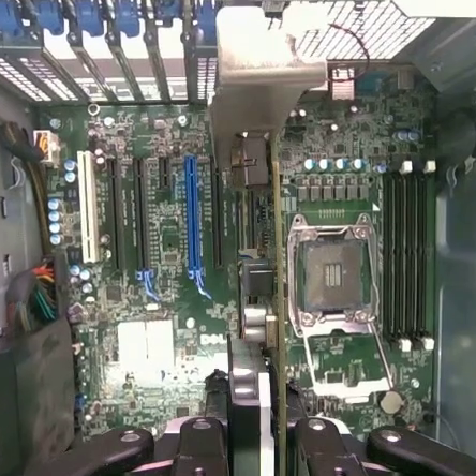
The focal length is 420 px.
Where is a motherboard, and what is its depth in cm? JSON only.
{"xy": [159, 231], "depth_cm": 34.3}
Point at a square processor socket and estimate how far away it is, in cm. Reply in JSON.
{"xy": [332, 263], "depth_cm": 35.4}
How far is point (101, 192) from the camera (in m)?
0.337
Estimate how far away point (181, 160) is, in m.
0.340
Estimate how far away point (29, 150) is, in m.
0.279
